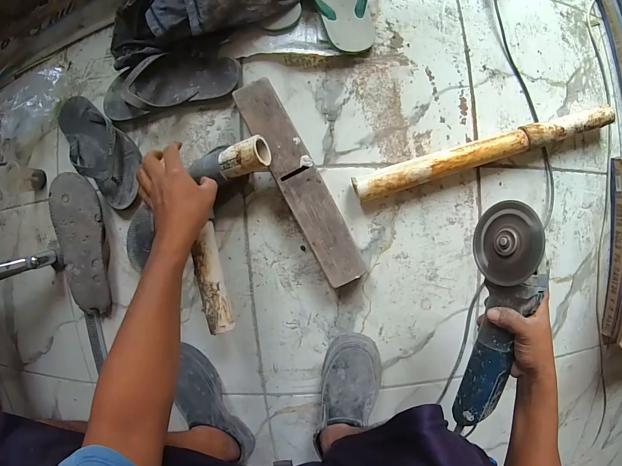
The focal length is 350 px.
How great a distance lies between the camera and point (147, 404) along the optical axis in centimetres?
27.4

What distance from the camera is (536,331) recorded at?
1.081ft

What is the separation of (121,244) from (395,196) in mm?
490

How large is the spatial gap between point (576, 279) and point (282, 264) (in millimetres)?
601

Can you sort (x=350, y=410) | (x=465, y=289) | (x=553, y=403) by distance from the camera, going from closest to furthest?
(x=553, y=403) < (x=350, y=410) < (x=465, y=289)

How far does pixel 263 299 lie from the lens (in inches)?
22.90

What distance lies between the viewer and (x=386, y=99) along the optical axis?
0.547 meters

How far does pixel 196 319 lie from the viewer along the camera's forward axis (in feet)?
1.932

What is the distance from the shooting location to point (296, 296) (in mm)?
581

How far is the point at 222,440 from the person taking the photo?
1.681 feet

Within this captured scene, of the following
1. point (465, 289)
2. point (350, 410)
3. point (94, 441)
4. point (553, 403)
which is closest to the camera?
point (94, 441)

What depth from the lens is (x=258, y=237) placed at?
1.873ft

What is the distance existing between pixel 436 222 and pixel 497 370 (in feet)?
0.925

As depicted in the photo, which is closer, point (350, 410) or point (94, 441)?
point (94, 441)

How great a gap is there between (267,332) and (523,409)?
1.397ft

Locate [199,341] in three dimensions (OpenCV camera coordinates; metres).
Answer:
(-0.202, 0.193, 0.585)

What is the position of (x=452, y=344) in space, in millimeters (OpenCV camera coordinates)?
(260, 205, 583)

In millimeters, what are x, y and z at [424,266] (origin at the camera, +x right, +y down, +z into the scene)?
(193, 56, 572)

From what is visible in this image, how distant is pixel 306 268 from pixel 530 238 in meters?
0.354

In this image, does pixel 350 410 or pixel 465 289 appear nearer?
pixel 350 410

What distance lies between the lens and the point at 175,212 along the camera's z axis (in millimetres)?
387

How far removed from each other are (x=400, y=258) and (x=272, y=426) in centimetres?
40.9

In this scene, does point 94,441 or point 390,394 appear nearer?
point 94,441
